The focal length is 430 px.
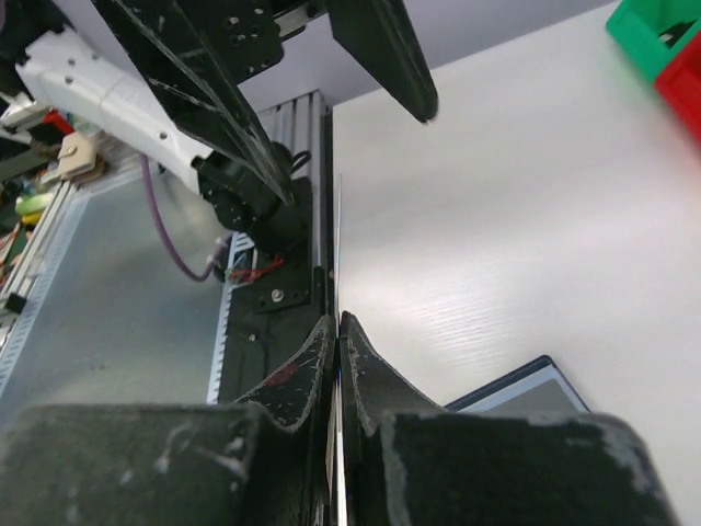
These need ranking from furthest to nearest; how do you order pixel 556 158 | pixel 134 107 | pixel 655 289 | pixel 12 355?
1. pixel 12 355
2. pixel 556 158
3. pixel 134 107
4. pixel 655 289

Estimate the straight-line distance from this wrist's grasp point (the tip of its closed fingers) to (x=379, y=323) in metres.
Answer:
0.272

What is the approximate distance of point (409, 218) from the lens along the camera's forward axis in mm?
477

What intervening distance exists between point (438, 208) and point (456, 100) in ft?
0.601

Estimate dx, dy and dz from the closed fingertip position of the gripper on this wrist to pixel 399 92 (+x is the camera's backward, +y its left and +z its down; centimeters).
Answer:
(-1.5, -2.2, -8.7)

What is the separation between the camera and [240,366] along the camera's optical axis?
443mm

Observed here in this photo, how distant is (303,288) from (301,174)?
0.196m

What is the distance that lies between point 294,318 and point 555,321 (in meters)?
0.252

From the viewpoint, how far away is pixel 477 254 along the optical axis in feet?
1.373

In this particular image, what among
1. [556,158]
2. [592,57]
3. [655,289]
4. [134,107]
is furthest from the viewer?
[592,57]

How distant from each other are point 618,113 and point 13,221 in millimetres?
2566

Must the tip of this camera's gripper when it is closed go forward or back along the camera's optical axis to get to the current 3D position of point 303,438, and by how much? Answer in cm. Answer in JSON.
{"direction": "back", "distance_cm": 10.6}

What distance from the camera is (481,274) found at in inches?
15.93

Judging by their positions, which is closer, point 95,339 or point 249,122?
point 249,122

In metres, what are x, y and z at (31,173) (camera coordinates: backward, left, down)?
(-2.152, 1.619, -0.471)

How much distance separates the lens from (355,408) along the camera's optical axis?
73 mm

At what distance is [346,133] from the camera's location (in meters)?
0.610

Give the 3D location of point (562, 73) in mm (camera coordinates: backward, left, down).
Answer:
(-513, -256, -232)

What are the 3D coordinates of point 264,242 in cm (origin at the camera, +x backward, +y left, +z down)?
(-48.4, 9.6, -2.7)

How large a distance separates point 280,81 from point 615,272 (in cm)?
56.3

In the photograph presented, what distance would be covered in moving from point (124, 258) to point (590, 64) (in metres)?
0.675

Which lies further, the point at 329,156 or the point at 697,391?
the point at 329,156

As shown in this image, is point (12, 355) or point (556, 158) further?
point (12, 355)

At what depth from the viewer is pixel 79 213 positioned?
76.7 centimetres

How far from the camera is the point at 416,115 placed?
0.162 m

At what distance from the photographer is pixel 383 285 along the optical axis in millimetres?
441

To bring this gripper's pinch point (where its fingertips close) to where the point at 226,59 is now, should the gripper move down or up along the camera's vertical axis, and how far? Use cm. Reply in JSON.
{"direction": "up", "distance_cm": 10.9}
